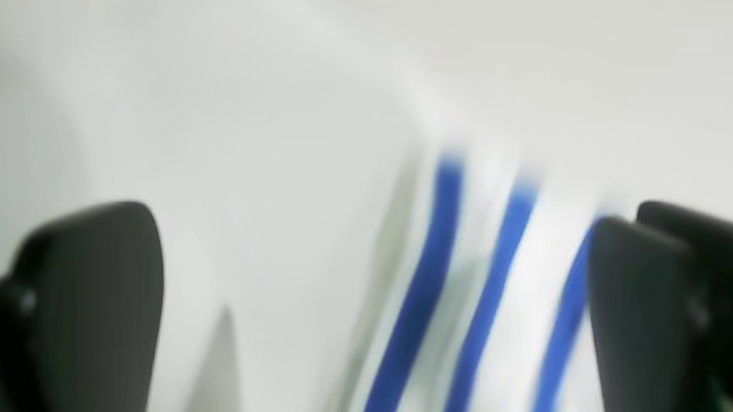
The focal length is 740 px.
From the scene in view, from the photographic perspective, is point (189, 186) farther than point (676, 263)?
Yes

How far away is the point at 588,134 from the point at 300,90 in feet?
0.204

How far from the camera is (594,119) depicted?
158 millimetres

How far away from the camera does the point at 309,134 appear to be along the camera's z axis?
158 millimetres

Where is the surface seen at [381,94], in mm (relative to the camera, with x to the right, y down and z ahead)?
(3, -24, 160)

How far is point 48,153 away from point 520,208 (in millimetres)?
100

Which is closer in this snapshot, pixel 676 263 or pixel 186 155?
pixel 676 263

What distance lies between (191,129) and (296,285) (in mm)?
41

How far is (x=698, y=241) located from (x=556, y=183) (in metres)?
0.076

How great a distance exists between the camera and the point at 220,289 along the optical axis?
14.9 cm

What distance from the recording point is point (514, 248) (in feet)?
0.491

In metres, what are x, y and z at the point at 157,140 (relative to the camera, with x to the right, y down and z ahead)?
(-0.044, -0.014, 0.158)

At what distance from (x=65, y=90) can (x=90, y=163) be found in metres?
0.018

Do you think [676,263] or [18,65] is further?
[18,65]

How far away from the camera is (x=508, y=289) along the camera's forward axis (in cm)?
14.7

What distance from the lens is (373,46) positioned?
163mm

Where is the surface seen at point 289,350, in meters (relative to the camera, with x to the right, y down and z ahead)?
(-0.015, 0.029, 0.145)

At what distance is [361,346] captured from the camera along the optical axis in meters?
0.145

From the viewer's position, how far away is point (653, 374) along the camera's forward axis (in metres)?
0.081

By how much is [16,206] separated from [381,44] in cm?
8.4

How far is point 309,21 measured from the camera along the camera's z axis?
16.5 cm
